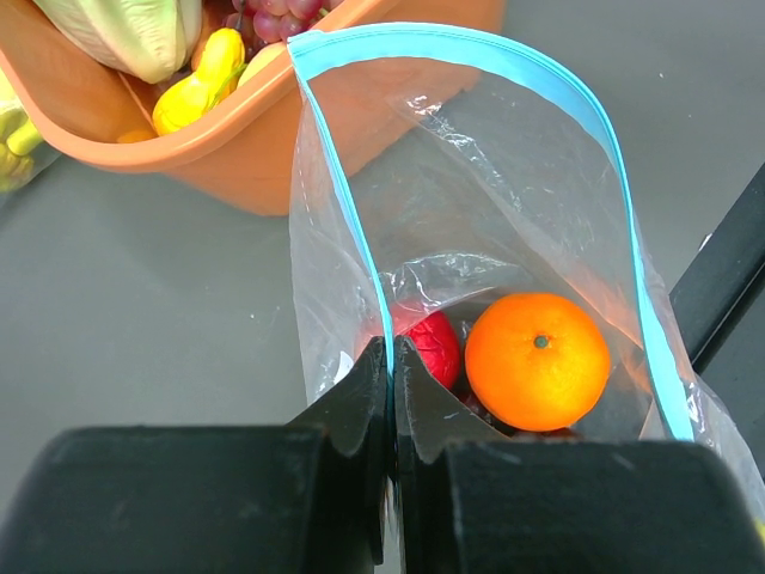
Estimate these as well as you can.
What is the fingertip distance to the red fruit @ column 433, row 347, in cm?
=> Around 11.9 cm.
